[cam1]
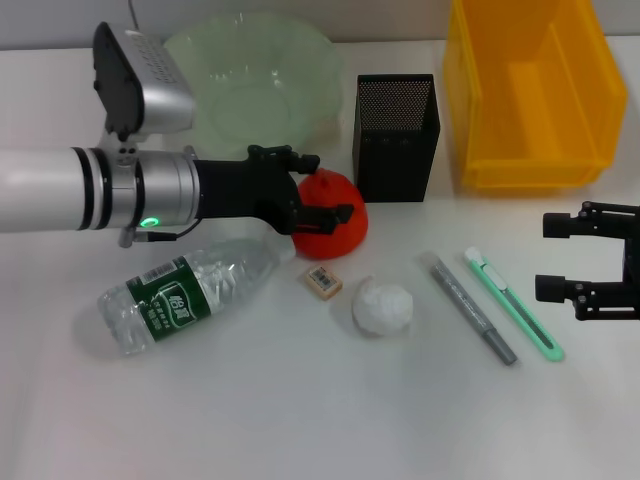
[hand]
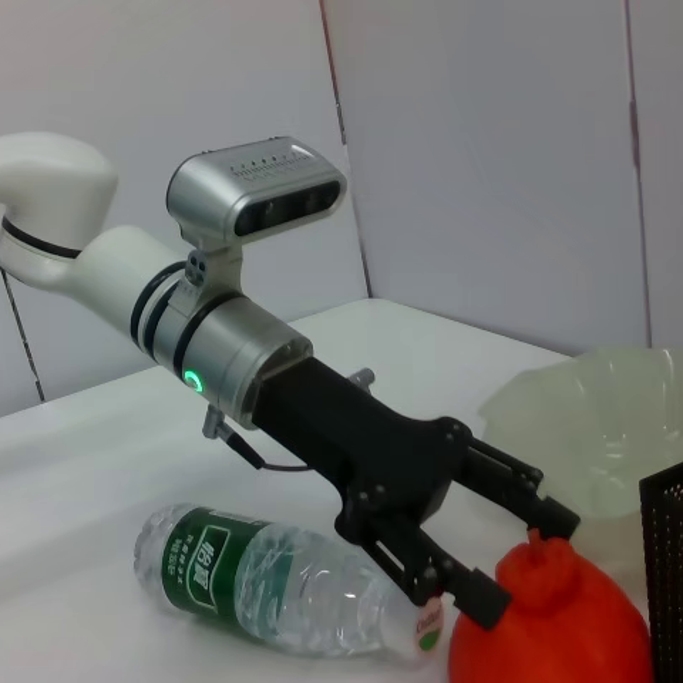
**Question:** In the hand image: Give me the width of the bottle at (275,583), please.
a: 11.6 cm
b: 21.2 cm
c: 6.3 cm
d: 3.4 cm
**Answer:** c

